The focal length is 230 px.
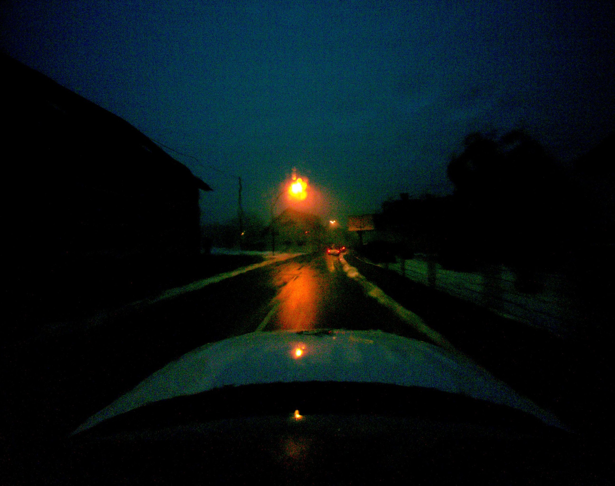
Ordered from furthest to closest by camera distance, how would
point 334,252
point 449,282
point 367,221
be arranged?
point 334,252 → point 367,221 → point 449,282

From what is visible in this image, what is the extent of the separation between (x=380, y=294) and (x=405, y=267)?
3.59 meters

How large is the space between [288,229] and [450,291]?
4674cm

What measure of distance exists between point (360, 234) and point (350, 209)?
290 centimetres

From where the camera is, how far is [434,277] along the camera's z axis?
712cm

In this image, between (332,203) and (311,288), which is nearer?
(311,288)

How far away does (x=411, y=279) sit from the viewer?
8801 millimetres

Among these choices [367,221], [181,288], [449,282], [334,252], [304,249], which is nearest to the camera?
[449,282]

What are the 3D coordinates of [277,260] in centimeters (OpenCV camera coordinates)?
(-315, 175, 2112)

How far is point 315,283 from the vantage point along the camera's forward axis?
8899mm

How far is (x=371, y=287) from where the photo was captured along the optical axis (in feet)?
24.2

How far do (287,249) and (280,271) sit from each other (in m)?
39.6

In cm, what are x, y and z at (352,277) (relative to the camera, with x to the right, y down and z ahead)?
(188, 160, 1059)

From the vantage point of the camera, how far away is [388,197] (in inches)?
947

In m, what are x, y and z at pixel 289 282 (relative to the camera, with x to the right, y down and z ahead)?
(-0.87, 1.60, 9.09)

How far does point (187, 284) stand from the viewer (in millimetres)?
8078

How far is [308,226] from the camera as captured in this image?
5106 centimetres

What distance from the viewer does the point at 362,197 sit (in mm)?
24718

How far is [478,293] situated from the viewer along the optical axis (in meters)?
5.54

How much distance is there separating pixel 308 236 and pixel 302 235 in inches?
57.5

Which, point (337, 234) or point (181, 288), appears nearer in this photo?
point (181, 288)

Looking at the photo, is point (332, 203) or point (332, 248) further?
point (332, 248)

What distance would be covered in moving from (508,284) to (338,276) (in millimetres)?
6202
